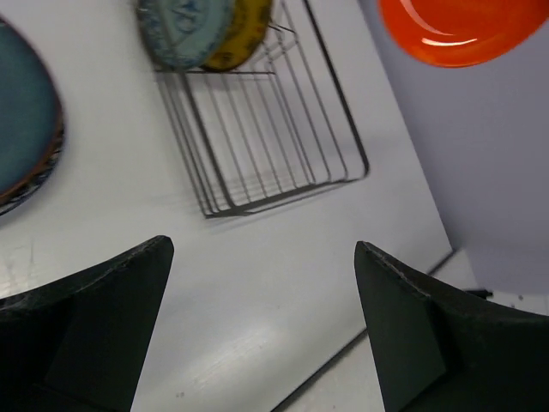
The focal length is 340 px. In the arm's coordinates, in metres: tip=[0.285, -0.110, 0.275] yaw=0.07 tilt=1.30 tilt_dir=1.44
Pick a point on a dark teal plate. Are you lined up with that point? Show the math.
Dark teal plate: pixel (31, 113)
Spot straight below the gripper: (119, 294)
Error right in the picture ~ -0.110 m
Error up in the picture ~ 0.146 m
Picture right, in the arm's axes = (cos(yaw), sin(yaw)) = (cos(0.07), sin(0.07)) = (0.998, 0.070)
Picture up, in the arm's axes = (-sin(yaw), cos(yaw)) = (-0.070, 0.998)
Move = error right * picture right + error up * picture up = -0.110 * (0.998, 0.070) + 0.146 * (-0.070, 0.998) = (-0.120, 0.138) m
Goal = tip + move = (0.285, -0.110) + (-0.120, 0.138) = (0.165, 0.028) m
Length of the move = sqrt((-0.120)**2 + 0.138**2) = 0.183 m
Lined up (within 0.02 m)? 0.183 >= 0.02, so no
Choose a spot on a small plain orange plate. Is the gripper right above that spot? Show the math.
Small plain orange plate: pixel (447, 33)
Spot straight below the gripper: (119, 294)
Error right in the picture ~ 0.157 m
Error up in the picture ~ 0.199 m
Picture right, in the arm's axes = (cos(yaw), sin(yaw)) = (cos(0.07), sin(0.07)) = (0.998, 0.070)
Picture up, in the arm's axes = (-sin(yaw), cos(yaw)) = (-0.070, 0.998)
Move = error right * picture right + error up * picture up = 0.157 * (0.998, 0.070) + 0.199 * (-0.070, 0.998) = (0.143, 0.210) m
Goal = tip + move = (0.285, -0.110) + (0.143, 0.210) = (0.428, 0.100) m
Length of the move = sqrt(0.143**2 + 0.210**2) = 0.254 m
Lined up (within 0.02 m)? 0.254 >= 0.02, so no
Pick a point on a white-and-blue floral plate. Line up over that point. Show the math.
White-and-blue floral plate: pixel (184, 32)
Spot straight below the gripper: (119, 294)
Error right in the picture ~ 0.010 m
Error up in the picture ~ 0.310 m
Picture right, in the arm's axes = (cos(yaw), sin(yaw)) = (cos(0.07), sin(0.07)) = (0.998, 0.070)
Picture up, in the arm's axes = (-sin(yaw), cos(yaw)) = (-0.070, 0.998)
Move = error right * picture right + error up * picture up = 0.010 * (0.998, 0.070) + 0.310 * (-0.070, 0.998) = (-0.012, 0.310) m
Goal = tip + move = (0.285, -0.110) + (-0.012, 0.310) = (0.273, 0.200) m
Length of the move = sqrt((-0.012)**2 + 0.310**2) = 0.310 m
Lined up before moving (within 0.02 m)? 0.310 >= 0.02, so no
